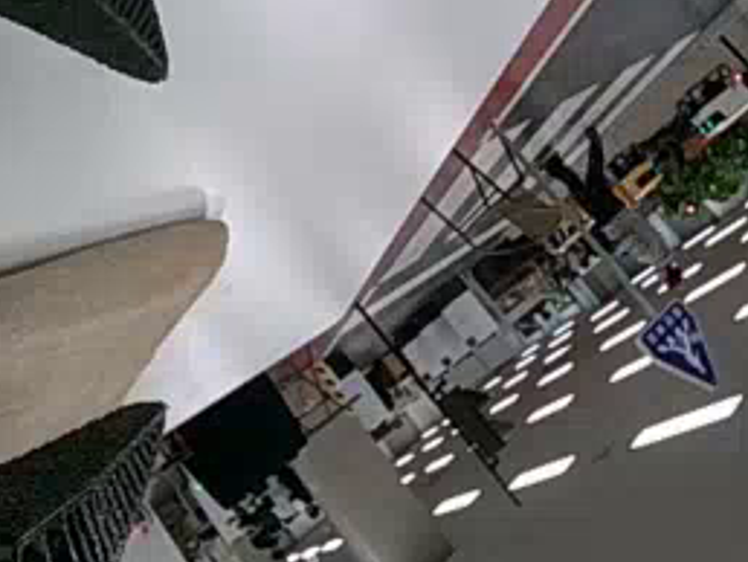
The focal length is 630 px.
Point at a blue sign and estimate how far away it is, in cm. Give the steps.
Pixel: (671, 340)
Endpoints: (654, 319), (718, 382)
Span in the image = √((718 - 654)² + (382 - 319)²) = 90 px
Physical span ≈ 47.3 cm
Distance from the camera = focal length · physical span / span in the image = 630 · 47.3 / 90 = 331.1 cm
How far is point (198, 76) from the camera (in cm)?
31.7
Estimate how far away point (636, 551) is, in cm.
415.8
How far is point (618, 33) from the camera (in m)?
3.98
